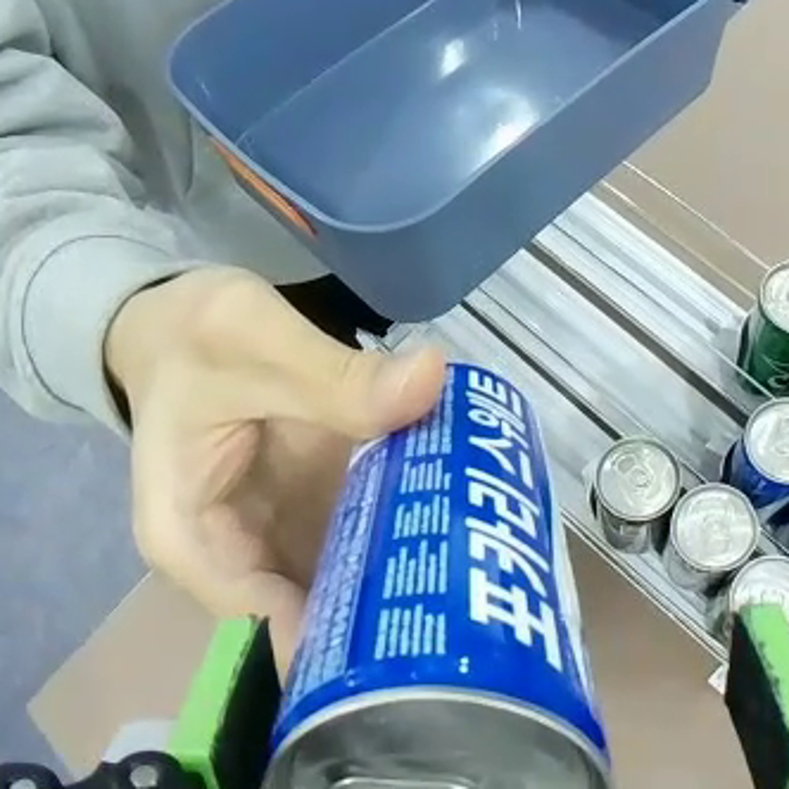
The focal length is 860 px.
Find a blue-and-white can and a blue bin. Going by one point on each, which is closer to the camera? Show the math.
Blue-and-white can: pixel (440, 768), depth ≈ 10.8 cm
Blue bin: pixel (414, 91), depth ≈ 51.2 cm
Depths: 10.8 < 51.2
Closer to the camera: blue-and-white can
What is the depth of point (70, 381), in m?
0.280
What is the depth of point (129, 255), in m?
0.281
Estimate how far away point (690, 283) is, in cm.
66.8
